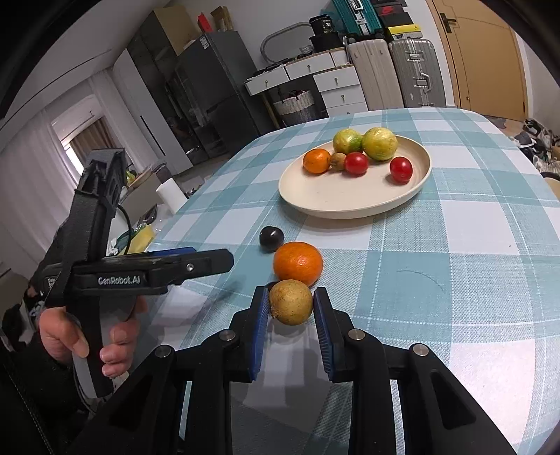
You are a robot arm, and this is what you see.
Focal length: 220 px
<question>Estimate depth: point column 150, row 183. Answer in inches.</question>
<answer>About 42.4 in</answer>
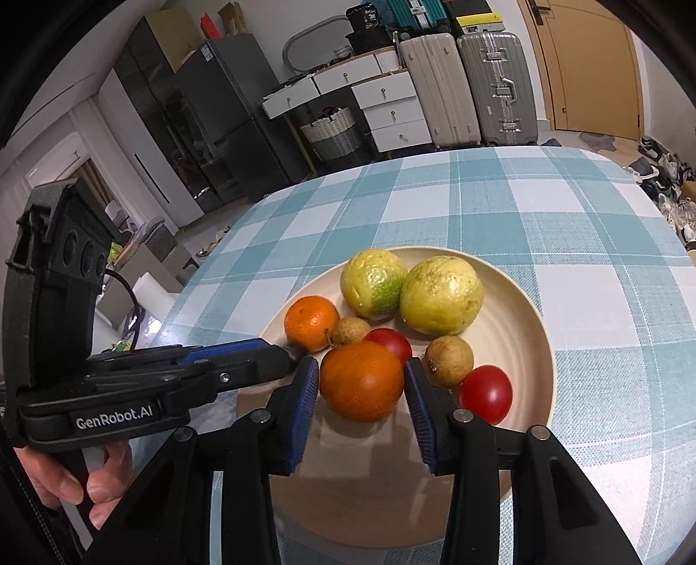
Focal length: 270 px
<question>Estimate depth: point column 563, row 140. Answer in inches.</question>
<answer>About 44.3 in</answer>
